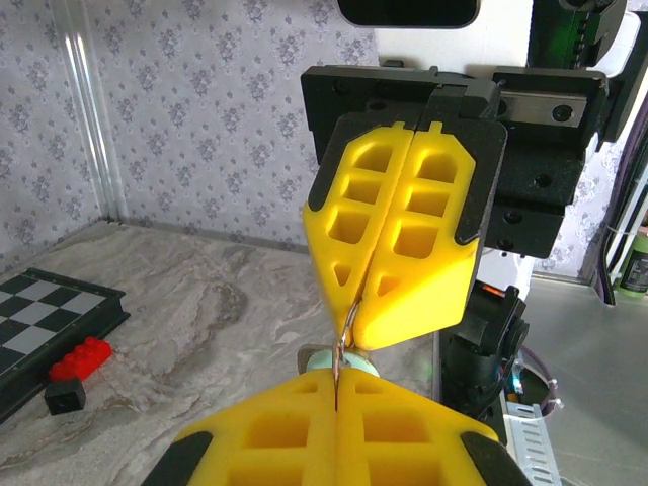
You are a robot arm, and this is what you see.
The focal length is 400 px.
- Tell me the distance from the camera to the spot at <58, 448>. Use mm. Answer in JSON.
- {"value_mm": 401}
- Depth reading at the spot at <284, 336> in mm? Answer in JSON.
- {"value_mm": 567}
- what depth is the spot at <306, 36> at
Use mm. Answer in JSON.
- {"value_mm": 674}
- distance camera the spot at <143, 472>
Use mm. Answer in JSON.
- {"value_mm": 385}
- Determine the distance from the spot at <58, 448> to the spot at <449, 224>. Use mm. Answer in JSON.
- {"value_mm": 478}
- So how far away from us is the spot at <449, 224> in this picture in mm? Answer in JSON.
- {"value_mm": 105}
